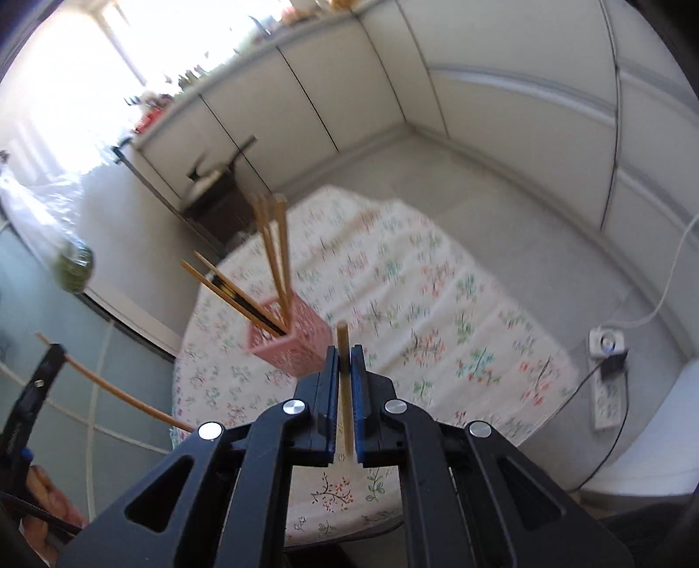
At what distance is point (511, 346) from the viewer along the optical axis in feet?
0.875

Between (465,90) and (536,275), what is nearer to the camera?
(536,275)

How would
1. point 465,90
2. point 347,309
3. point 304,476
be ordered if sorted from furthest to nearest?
point 465,90 → point 347,309 → point 304,476

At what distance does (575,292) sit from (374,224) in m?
0.517

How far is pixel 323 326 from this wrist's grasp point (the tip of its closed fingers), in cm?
25.0

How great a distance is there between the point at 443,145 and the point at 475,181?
13.97 inches

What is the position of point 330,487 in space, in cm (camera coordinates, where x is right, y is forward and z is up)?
(-1.8, 25.8, -23.7)

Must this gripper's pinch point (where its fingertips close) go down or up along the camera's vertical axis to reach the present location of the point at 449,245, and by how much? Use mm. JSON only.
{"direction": "up", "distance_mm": 104}

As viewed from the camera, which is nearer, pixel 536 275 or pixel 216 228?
pixel 536 275

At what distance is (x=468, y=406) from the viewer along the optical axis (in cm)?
25.4

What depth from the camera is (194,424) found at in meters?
0.397

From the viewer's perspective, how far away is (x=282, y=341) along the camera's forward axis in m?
0.296

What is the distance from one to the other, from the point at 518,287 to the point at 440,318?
38.0 centimetres

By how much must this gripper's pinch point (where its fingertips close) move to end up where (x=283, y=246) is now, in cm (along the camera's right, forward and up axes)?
(-6.9, 16.0, 8.4)

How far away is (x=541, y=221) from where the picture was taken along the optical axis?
62.4 centimetres

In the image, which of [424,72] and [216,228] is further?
[216,228]

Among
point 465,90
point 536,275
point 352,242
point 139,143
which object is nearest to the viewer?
point 352,242

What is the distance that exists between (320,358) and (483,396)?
0.681ft

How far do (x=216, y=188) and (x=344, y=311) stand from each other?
82.7 centimetres

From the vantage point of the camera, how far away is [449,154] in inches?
39.80

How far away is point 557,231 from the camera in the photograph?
581 mm

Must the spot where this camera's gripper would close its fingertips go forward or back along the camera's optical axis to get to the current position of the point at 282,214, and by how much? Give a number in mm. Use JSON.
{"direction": "forward", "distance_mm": 138}

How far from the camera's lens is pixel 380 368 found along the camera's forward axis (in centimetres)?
33.1

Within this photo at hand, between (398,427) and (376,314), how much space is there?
1.011 ft

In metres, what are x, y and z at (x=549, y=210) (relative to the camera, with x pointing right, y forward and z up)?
(0.632, 0.629, 0.241)

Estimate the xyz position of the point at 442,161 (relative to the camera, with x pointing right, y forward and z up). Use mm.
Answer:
(409, 994, 536)

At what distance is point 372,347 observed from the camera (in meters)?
0.352
